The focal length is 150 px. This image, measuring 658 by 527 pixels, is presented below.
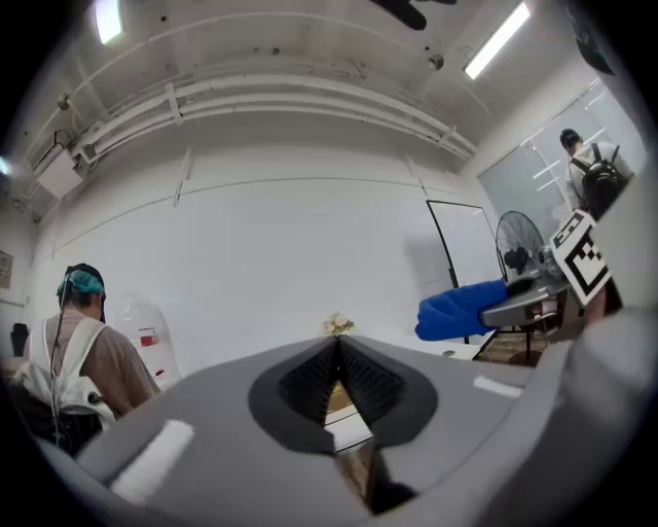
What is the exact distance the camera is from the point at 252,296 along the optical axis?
87.7 centimetres

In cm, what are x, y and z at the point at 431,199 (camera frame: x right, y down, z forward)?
(124.7, -78.2, 165.1)

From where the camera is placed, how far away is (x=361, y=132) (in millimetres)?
1721

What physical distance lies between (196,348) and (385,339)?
124.3 cm

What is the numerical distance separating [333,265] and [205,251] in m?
0.884

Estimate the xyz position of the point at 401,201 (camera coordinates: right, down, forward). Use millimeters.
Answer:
(732, -631, 1465)

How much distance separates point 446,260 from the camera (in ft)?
4.643

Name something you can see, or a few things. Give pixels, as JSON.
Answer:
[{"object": "book", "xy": [350, 430]}, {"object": "blue cloth", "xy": [468, 309]}]

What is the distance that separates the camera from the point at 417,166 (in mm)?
1824

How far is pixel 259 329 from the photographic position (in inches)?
32.84

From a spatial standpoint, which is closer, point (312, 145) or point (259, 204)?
point (259, 204)

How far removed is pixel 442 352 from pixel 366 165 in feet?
5.758

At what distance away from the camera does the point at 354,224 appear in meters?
1.214

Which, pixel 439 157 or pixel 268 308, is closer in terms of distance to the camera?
pixel 268 308

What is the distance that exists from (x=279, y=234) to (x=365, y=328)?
884mm

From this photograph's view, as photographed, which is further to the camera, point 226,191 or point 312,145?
point 312,145

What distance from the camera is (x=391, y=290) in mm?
1136

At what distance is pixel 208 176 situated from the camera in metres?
1.007
